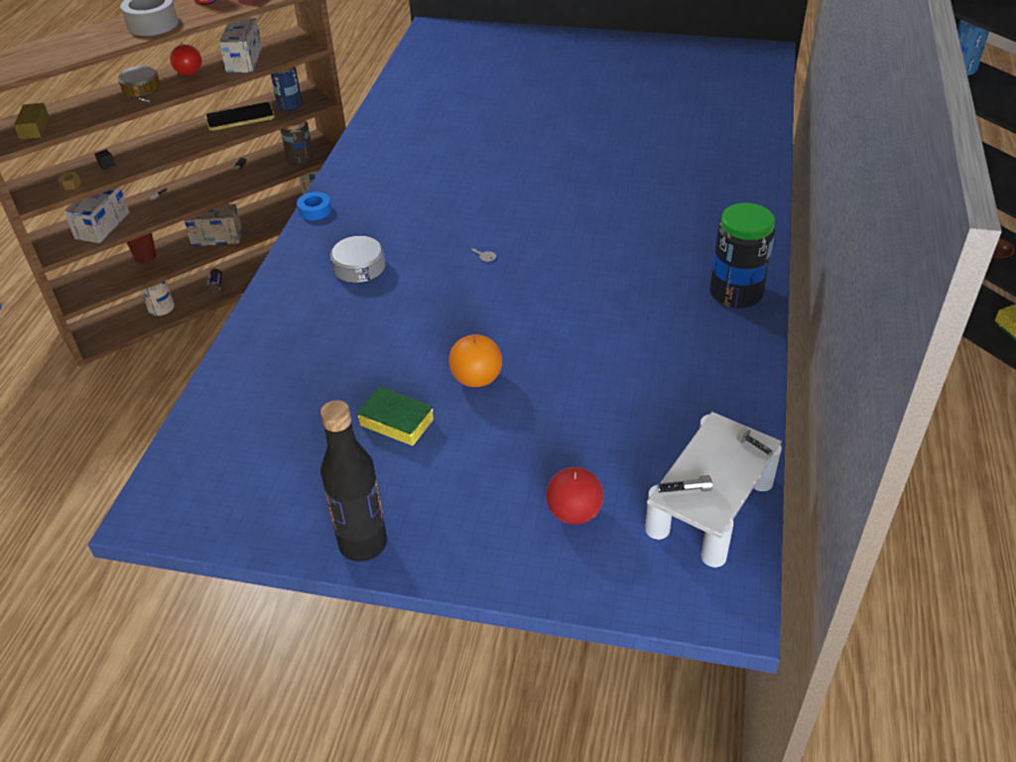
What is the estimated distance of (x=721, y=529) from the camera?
1157 mm

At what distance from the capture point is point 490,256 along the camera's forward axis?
164.0 centimetres

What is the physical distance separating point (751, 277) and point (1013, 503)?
99.8cm

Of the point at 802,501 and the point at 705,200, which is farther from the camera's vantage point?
the point at 705,200

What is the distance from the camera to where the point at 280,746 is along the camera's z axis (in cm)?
176.0

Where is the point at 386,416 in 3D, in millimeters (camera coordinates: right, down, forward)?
(-162, 47, 1356)

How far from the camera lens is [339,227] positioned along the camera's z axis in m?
1.714

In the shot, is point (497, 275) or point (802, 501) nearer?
point (802, 501)

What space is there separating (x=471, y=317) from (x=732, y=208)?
1.365 ft

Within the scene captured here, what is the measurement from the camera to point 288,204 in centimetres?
266.9

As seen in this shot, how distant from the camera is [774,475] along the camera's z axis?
127.0cm

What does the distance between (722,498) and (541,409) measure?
1.011 feet

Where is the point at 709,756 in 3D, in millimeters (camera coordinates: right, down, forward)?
(343, 638, 1725)

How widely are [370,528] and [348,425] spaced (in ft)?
0.524

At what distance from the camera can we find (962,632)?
1881 mm

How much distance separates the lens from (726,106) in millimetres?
1963

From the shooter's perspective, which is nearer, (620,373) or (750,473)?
(750,473)

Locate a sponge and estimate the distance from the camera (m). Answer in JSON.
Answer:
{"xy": [396, 415], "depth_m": 1.357}
